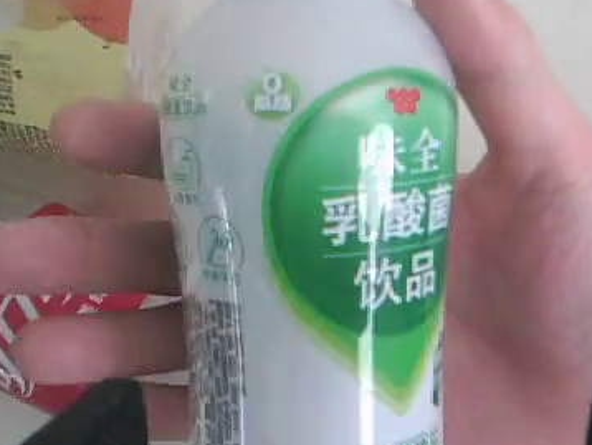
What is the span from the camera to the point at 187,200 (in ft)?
0.456

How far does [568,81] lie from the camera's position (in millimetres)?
291

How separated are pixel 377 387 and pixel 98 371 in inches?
2.85

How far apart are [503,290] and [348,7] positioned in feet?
0.288

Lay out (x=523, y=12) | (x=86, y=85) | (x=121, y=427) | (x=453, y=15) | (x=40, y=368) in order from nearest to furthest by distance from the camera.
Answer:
(x=121, y=427) < (x=453, y=15) < (x=40, y=368) < (x=86, y=85) < (x=523, y=12)

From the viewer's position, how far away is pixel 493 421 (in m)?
0.203

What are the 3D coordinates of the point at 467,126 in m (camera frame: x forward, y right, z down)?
(0.294, 0.063, -0.035)

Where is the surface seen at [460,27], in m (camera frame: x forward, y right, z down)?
(0.158, 0.032, -0.038)

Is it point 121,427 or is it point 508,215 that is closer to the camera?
point 121,427

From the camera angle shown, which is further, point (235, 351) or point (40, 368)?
point (40, 368)

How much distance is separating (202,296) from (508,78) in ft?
0.248

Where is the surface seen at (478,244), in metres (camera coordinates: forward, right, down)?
(0.196, 0.044, 0.005)

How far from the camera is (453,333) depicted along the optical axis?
205mm

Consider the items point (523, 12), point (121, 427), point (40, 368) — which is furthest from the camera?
point (523, 12)

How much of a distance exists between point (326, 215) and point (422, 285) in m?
0.023

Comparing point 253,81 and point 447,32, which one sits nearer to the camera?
point 253,81

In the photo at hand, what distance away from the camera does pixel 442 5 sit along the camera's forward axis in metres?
0.157

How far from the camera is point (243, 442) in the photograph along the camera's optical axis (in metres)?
0.139

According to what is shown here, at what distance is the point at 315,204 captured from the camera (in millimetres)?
130

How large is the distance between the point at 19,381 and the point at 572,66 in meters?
0.215

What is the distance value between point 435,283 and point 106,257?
0.231ft

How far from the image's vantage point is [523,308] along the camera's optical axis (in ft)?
0.619

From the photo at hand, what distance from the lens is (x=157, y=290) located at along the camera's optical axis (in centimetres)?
18.5
